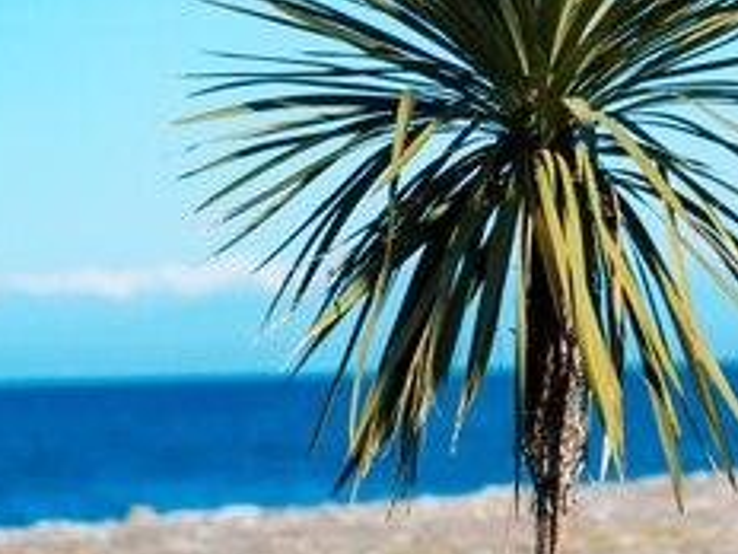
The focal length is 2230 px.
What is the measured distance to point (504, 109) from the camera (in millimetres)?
13055

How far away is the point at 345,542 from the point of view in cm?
3632

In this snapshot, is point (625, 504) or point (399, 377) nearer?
point (399, 377)

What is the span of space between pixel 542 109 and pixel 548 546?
2.66 m

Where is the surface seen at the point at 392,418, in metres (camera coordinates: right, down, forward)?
(0.13, 0.80, 12.67)

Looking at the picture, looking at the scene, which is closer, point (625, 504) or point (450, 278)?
point (450, 278)

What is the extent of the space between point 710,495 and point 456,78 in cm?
3053

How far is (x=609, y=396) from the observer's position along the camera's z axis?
11920mm

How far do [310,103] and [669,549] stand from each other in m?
21.8

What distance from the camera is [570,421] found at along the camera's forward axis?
43.8 feet

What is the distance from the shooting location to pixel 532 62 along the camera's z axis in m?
12.9

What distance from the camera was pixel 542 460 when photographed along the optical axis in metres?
13.5

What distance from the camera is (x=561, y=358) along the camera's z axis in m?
13.2

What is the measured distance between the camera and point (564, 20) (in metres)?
12.8

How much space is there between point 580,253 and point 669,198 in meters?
0.65

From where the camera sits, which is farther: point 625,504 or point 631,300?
point 625,504

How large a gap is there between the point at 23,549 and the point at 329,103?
24.7 metres

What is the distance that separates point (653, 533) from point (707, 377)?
23.9m

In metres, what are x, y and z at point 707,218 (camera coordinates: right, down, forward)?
(1.95, -0.34, 12.90)

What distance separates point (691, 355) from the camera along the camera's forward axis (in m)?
12.4

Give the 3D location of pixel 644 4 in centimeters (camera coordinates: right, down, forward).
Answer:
(158, -157, 1290)
